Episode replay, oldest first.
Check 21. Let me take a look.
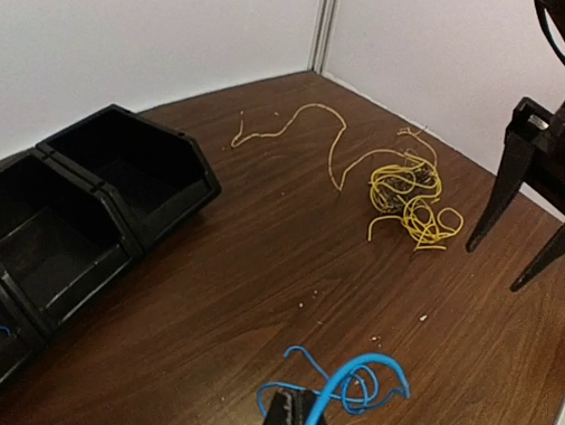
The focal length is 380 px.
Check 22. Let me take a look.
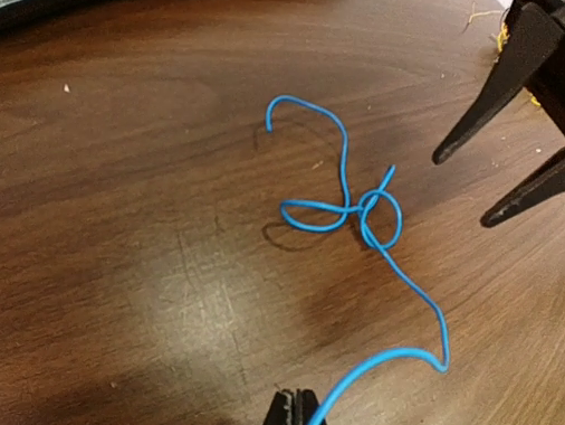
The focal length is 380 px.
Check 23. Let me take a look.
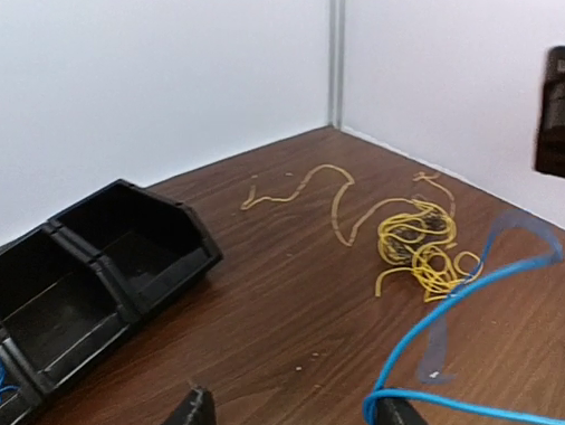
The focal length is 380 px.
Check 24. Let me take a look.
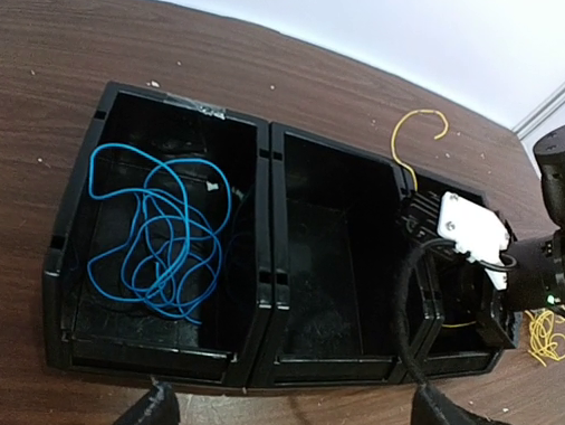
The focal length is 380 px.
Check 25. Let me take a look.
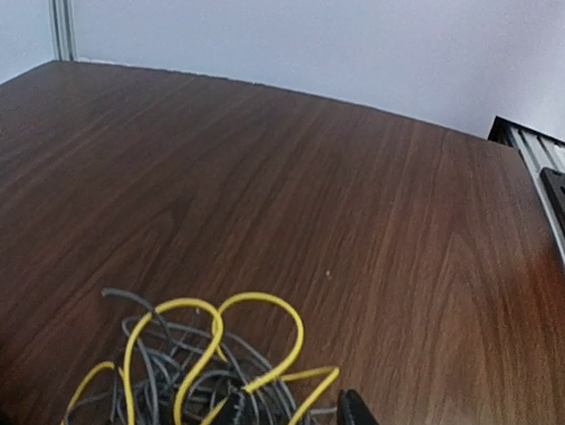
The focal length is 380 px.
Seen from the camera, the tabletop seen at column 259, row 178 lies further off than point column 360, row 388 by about 12.4 cm.
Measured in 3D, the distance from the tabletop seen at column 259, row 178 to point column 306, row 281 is 10.2 cm.
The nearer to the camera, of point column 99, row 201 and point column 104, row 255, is point column 104, row 255.
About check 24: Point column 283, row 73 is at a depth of 44.7 cm.
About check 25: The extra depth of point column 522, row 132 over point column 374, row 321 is 23.3 cm.
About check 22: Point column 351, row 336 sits 14.8 cm from the camera.
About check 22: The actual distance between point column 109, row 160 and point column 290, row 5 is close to 18.8 cm.
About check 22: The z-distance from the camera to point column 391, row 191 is 19.5 cm.
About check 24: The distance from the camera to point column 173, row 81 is 36.4 cm.
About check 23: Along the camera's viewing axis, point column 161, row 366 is 32.2 cm out.
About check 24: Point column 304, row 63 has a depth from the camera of 48.2 cm.
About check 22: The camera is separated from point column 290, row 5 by 25.3 cm.
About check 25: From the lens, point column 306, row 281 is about 20.2 cm away.
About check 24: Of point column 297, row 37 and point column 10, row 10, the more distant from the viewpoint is point column 297, row 37.
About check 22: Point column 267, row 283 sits 14.6 cm from the camera.
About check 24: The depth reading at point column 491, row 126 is 67.2 cm.
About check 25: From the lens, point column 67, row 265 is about 19.4 cm away.
